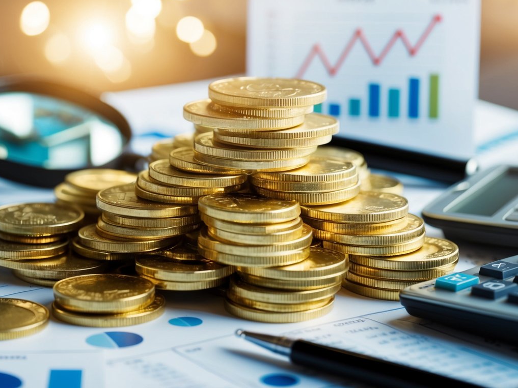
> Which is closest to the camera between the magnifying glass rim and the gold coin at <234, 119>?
The gold coin.
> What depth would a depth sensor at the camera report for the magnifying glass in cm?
41.1 cm.
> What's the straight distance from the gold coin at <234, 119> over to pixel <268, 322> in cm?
5.0 cm.
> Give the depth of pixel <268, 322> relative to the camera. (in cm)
28.5 cm.
